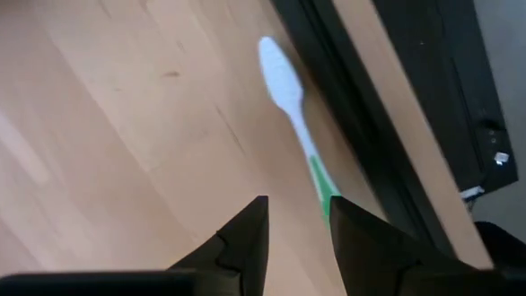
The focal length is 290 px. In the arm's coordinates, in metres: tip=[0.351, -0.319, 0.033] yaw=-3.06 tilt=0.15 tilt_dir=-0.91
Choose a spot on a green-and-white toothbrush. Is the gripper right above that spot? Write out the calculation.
Green-and-white toothbrush: at (297, 120)
Going straight down, the gripper lands at: (302, 177)
Error right in the picture ~ -0.004 m
Error up in the picture ~ 0.029 m
Picture right, in the arm's axes = (cos(yaw), sin(yaw)) = (cos(-3.06), sin(-3.06)) = (-0.997, -0.082)
Picture up, in the arm's axes = (-sin(yaw), cos(yaw)) = (0.082, -0.997)
Move = error right * picture right + error up * picture up = -0.004 * (-0.997, -0.082) + 0.029 * (0.082, -0.997) = (0.006, -0.029) m
Target = tip + move = (0.351, -0.319) + (0.006, -0.029) = (0.357, -0.348) m
Distance to move = sqrt(0.006**2 + (-0.029)**2) = 0.030 m
Lined up (within 0.02 m)? 0.030 >= 0.02, so no
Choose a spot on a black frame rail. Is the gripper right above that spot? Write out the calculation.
Black frame rail: at (366, 99)
Going straight down, the gripper lands at: (302, 177)
Error right in the picture ~ 0.026 m
Error up in the picture ~ 0.040 m
Picture right, in the arm's axes = (cos(yaw), sin(yaw)) = (cos(-3.06), sin(-3.06)) = (-0.997, -0.082)
Picture up, in the arm's axes = (-sin(yaw), cos(yaw)) = (0.082, -0.997)
Move = error right * picture right + error up * picture up = 0.026 * (-0.997, -0.082) + 0.040 * (0.082, -0.997) = (-0.023, -0.042) m
Target = tip + move = (0.351, -0.319) + (-0.023, -0.042) = (0.328, -0.361) m
Distance to move = sqrt((-0.023)**2 + (-0.042)**2) = 0.048 m
Lined up (within 0.02 m)? 0.048 >= 0.02, so no
